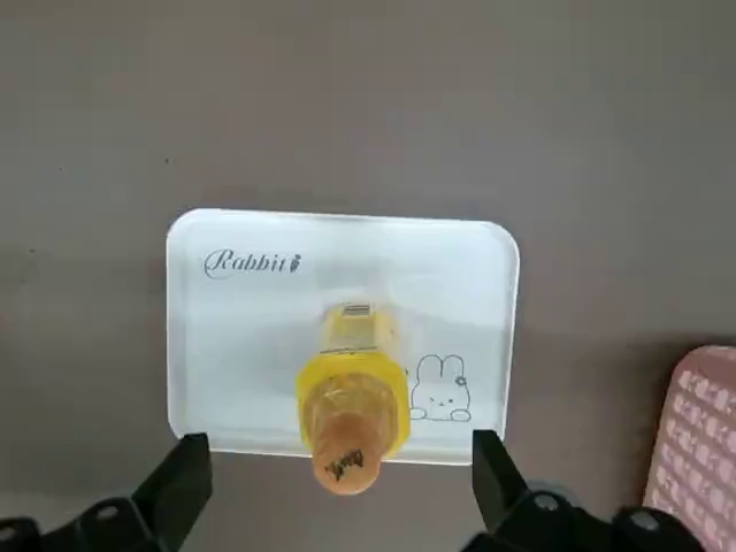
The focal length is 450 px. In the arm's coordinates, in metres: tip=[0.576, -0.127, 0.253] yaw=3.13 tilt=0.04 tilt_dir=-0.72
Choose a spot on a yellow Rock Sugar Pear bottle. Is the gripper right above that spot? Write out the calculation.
Yellow Rock Sugar Pear bottle: pixel (347, 397)
Spot straight below the gripper: (356, 375)
Error right in the picture ≈ -0.004 m
Error up in the picture ≈ -0.008 m
Picture right, in the arm's axes = (cos(yaw), sin(yaw)) = (cos(3.13), sin(3.13)) = (-1.000, 0.012)
Picture up, in the arm's axes = (-sin(yaw), cos(yaw)) = (-0.012, -1.000)
Move = error right · picture right + error up · picture up = -0.004 · (-1.000, 0.012) + (-0.008) · (-0.012, -1.000) = (0.004, 0.008) m
Goal = tip + move = (0.576, -0.127) + (0.004, 0.008) = (0.580, -0.119) m
Distance to move = √(0.004² + 0.008²) = 0.009 m
Lined up (within 0.02 m)? 0.009 < 0.02, so yes
